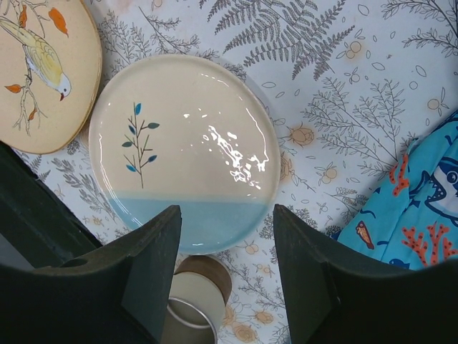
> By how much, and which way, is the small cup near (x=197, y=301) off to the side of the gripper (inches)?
My estimate is 1.1 in left.
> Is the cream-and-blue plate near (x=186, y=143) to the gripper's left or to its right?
The cream-and-blue plate near (x=186, y=143)? left.
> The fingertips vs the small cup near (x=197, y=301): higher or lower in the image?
The fingertips are higher in the image.
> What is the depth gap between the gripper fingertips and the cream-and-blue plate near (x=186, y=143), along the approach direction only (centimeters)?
Estimated 12.7 cm.
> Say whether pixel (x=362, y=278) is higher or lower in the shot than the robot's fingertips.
In the shot, pixel (x=362, y=278) appears lower than the robot's fingertips.
